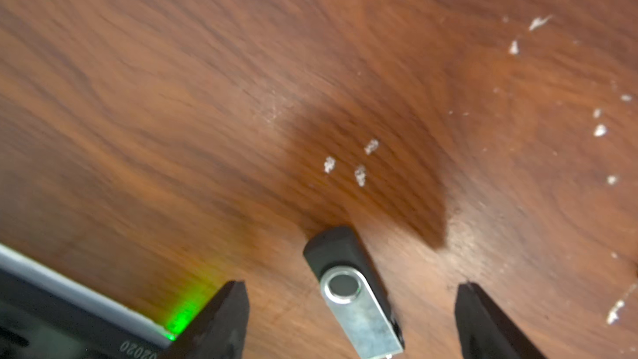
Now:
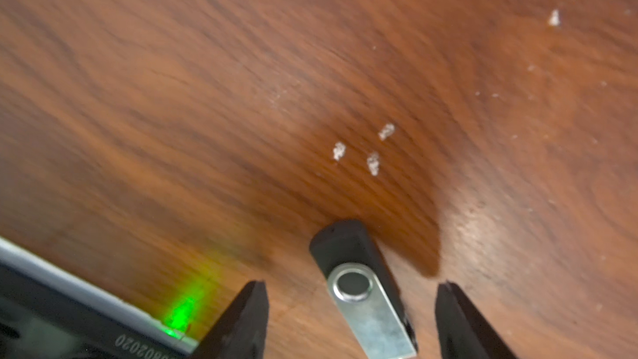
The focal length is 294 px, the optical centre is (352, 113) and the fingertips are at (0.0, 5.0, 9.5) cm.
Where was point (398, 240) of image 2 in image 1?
[384, 244]
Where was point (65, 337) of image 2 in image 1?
[72, 344]
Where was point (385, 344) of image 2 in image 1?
[374, 342]
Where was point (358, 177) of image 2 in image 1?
[347, 187]
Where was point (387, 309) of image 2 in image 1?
[375, 308]
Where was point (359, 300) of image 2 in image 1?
[349, 300]
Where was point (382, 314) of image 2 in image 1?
[370, 313]
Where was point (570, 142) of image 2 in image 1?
[533, 154]
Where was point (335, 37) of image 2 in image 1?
[324, 65]
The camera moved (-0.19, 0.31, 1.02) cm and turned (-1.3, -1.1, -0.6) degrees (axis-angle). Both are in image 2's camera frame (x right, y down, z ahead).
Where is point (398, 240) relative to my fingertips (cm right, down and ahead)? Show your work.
In image 1: (384, 244)
Lens distortion: small
With the camera's turn undone = (384, 244) rotated by (1.3, 1.1, 0.6) degrees = (388, 237)
Shift in x = 388 − 398 = -10 px
Pixels from centre = 388 − 352 = 36 px
Depth = (focal length × move right − pixels from centre × move ahead) ÷ shift = (294 × (-0.19) − 36 × 1.02) ÷ (-10) = (-55.86 − 36.72) ÷ (-10) = -92.58 ÷ (-10) = 9.3 cm
Right of the camera ≈ 1.4 cm
Down from the camera ≈ 3.7 cm
Offset = (right, down, depth) − fingertips = (1.4, 3.7, 9.3) − (0.0, 5.0, 9.5) = (1.4, -1.3, -0.2) cm
Between the fingers? maybe
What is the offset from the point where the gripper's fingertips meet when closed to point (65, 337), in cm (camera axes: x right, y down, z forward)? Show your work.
In image 1: (72, 344)
Lens distortion: small
With the camera's turn undone = (72, 344) rotated by (1.3, 1.1, 0.6) degrees = (85, 327)
Shift in x = 85 − 65 = 20 px
Pixels from centre = 85 − 352 = -267 px
Depth = (focal length × move right − pixels from centre × move ahead) ÷ shift = (294 × (-0.19) − (-267) × 1.02) ÷ 20 = (-55.86 − (-272.34)) ÷ 20 = 216.48 ÷ 20 = 10.8 cm
Right of the camera ≈ -10.7 cm
Down from the camera ≈ 7.7 cm
Offset = (right, down, depth) − fingertips = (-10.7, 7.7, 10.8) − (0.0, 5.0, 9.5) = (-10.7, 2.7, 1.3) cm
Between the fingers? no
